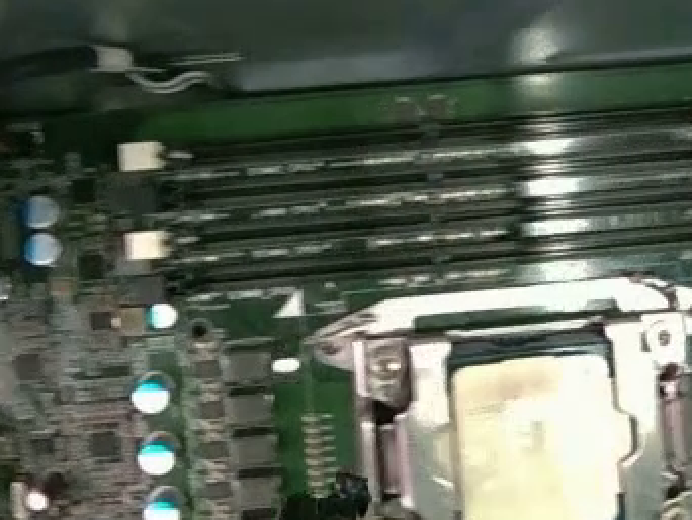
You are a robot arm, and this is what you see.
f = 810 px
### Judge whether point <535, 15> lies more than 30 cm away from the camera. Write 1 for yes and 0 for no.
0

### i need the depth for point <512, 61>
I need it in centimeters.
The depth is 19.3 cm.

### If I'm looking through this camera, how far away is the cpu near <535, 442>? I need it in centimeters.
Somewhere near 20.4 cm.

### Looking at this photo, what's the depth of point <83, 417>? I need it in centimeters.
Maybe 19.8 cm.

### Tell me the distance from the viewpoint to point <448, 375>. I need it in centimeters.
20.1 cm.

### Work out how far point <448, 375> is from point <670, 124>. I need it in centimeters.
Around 8.5 cm, point to point.

